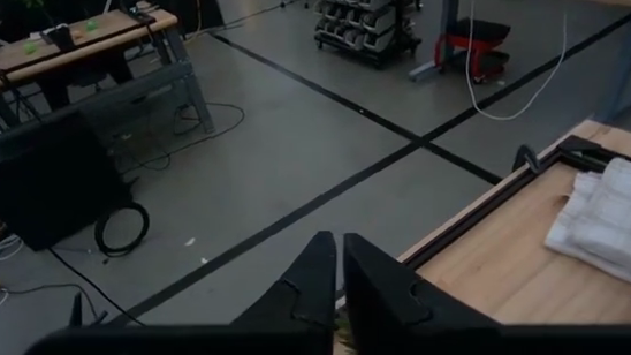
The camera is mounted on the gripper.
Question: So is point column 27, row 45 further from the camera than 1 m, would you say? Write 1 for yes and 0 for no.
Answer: 1

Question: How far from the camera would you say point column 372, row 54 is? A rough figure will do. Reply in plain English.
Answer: The range from the camera to point column 372, row 54 is 3.4 m.

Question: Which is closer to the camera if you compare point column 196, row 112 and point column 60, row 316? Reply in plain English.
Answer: Out of point column 196, row 112 and point column 60, row 316, closest to the camera is point column 60, row 316.

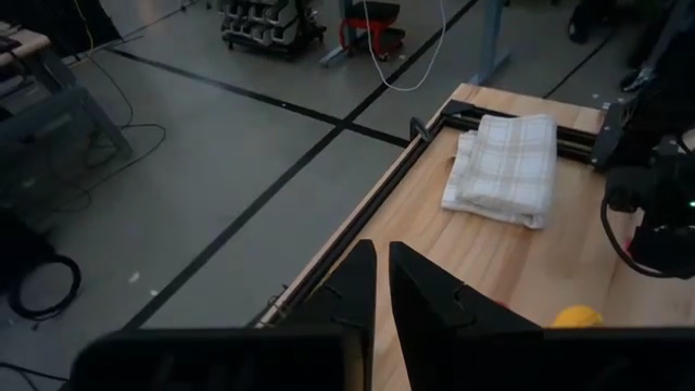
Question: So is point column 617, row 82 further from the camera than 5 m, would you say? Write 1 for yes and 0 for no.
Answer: 0

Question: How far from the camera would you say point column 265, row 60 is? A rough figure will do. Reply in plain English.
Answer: The range from the camera to point column 265, row 60 is 3.3 m.

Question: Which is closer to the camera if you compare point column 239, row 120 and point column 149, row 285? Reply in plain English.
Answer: Out of point column 239, row 120 and point column 149, row 285, closest to the camera is point column 149, row 285.

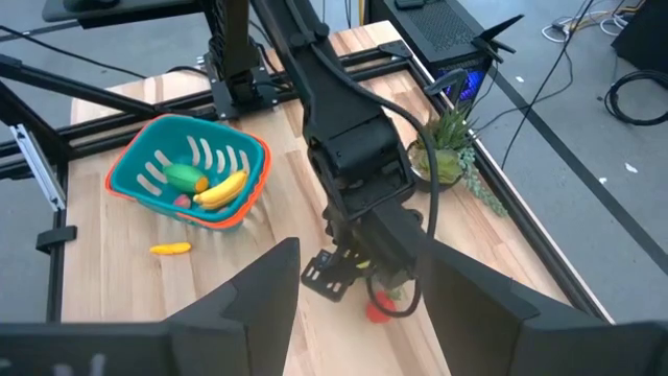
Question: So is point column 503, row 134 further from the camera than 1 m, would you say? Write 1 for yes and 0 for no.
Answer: 1

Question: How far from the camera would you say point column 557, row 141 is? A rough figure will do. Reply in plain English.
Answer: The range from the camera to point column 557, row 141 is 1.8 m.

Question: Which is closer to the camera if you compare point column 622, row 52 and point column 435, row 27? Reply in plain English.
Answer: Out of point column 622, row 52 and point column 435, row 27, closest to the camera is point column 435, row 27.

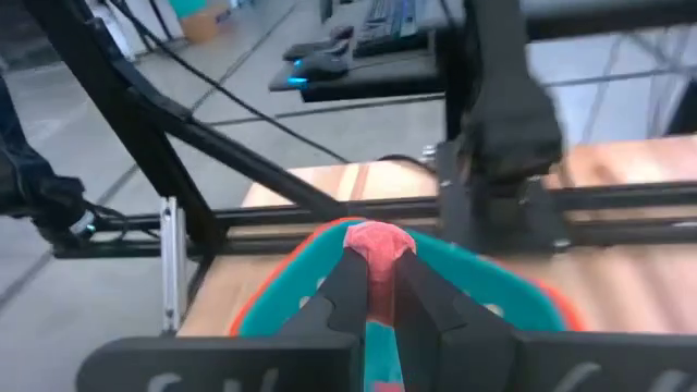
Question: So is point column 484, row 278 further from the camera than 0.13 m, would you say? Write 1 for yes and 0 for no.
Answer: 1

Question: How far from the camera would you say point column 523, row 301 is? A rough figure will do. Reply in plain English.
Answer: The range from the camera to point column 523, row 301 is 0.3 m.

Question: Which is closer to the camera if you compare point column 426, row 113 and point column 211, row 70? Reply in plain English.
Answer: Out of point column 426, row 113 and point column 211, row 70, closest to the camera is point column 426, row 113.

